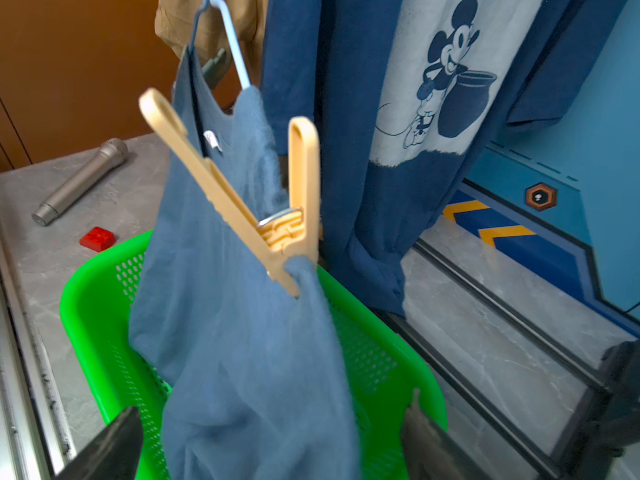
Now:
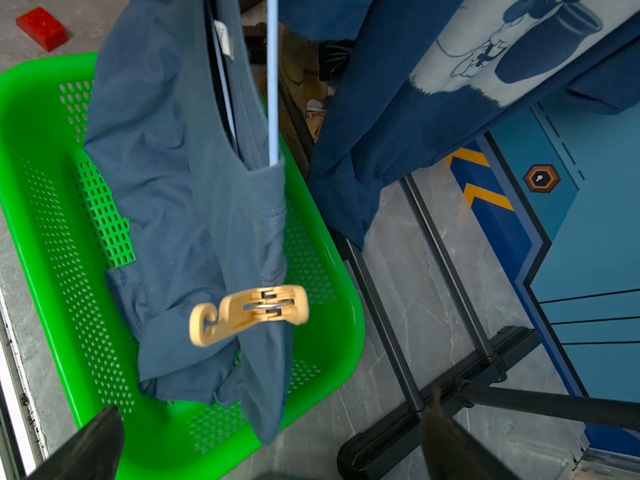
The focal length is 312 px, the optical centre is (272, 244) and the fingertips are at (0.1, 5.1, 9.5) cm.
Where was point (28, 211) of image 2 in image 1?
[103, 365]
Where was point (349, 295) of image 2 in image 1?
[413, 363]
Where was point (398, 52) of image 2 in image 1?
[352, 146]
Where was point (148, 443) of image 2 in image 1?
out of view
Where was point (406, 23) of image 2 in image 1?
[349, 126]
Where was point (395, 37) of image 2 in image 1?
[345, 138]
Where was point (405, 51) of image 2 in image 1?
[357, 144]
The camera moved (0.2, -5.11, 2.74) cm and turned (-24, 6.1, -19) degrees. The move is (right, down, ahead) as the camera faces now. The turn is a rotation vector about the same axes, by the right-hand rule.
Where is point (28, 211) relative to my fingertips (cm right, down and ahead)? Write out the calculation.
In image 1: (103, 365)
Lens distortion: small, but non-square pixels can throw off triangulation
Estimated depth ~ 25.5 cm
Right of the camera ~ -19.9 cm
Down from the camera ~ -2.5 cm
From the fingertips = (right, down, depth) - fingertips = (-19.9, -2.5, 25.5) - (0.1, 5.1, 9.5) = (-20.0, -7.6, 16.0) cm
Between the fingers? no
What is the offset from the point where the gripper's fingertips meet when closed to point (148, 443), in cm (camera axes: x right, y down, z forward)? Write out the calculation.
In image 1: out of view, so can't triangulate
Estimated depth ~ 26.7 cm
Right of the camera ~ -10.6 cm
Down from the camera ~ 15.9 cm
From the fingertips = (right, down, depth) - fingertips = (-10.6, 15.9, 26.7) - (0.1, 5.1, 9.5) = (-10.7, 10.8, 17.2) cm
Between the fingers? no
